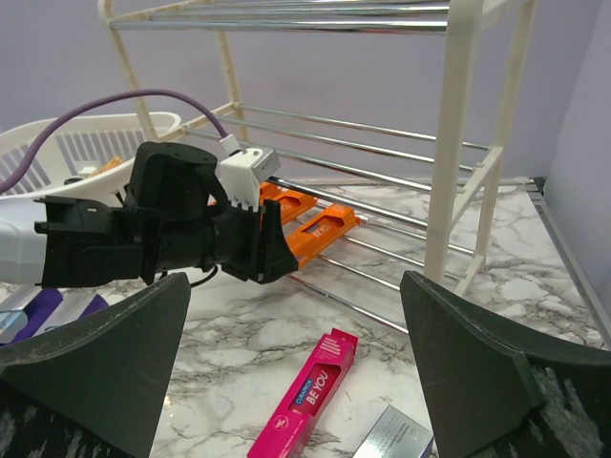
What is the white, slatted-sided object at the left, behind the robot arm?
A plastic basket
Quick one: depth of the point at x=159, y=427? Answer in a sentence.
The distance between the lens and the point at x=159, y=427 is 412 millimeters.
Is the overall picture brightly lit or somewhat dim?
Somewhat dim
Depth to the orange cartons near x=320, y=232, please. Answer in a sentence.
The orange cartons near x=320, y=232 has a depth from the camera of 561 millimeters.
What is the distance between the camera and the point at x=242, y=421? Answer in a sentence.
The point at x=242, y=421 sits 407 millimeters from the camera.
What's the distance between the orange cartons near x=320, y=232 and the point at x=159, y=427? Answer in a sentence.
The orange cartons near x=320, y=232 and the point at x=159, y=427 are 320 millimeters apart.
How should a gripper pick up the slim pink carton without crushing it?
Grip its narrow sides gently
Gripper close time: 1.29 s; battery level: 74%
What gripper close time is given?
The gripper close time is 1.29 s.
